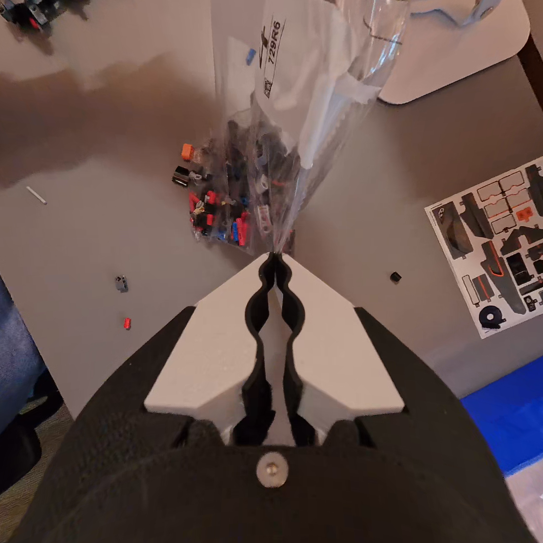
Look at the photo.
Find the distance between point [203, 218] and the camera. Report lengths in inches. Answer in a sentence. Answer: That's 10.9 inches.
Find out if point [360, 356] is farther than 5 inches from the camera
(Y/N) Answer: N
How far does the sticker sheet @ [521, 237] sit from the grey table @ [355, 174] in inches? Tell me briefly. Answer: Somewhere around 7.2 inches.
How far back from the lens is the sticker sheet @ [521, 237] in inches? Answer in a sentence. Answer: The depth is 11.0 inches.
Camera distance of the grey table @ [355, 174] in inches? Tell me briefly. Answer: Roughly 11.2 inches.
